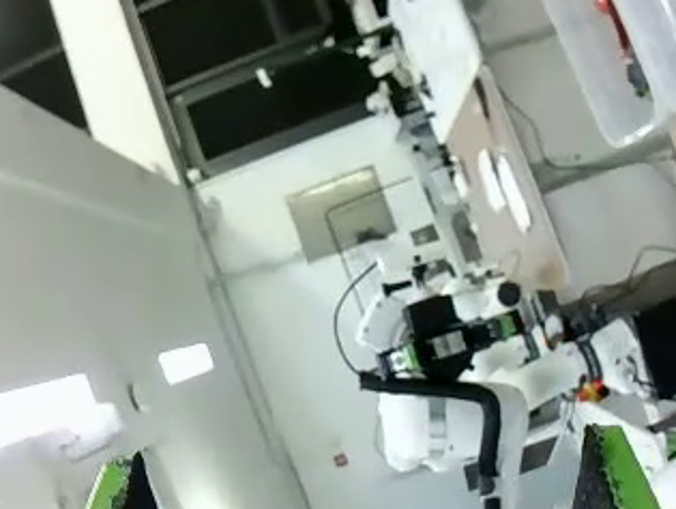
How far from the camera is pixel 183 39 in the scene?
15.797 ft

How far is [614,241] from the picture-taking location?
9.952 ft

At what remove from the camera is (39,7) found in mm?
4419

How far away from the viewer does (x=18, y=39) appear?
14.611 feet

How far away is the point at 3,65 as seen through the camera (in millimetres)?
4479

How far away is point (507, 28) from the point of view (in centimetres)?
307.6

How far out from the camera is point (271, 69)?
485.9 centimetres

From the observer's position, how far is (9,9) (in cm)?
441.9

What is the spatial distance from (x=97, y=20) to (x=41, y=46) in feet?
1.31

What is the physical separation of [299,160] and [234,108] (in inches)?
21.10

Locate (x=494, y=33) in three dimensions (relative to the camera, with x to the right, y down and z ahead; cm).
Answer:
(64.4, -91.3, 308.5)

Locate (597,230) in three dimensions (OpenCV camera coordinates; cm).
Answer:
(104.9, -9.8, 303.2)

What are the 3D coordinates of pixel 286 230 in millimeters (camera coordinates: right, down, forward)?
(-336, -155, 5078)

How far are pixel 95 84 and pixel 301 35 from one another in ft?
4.36

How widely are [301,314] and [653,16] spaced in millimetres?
4381

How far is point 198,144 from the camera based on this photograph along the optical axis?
16.192ft
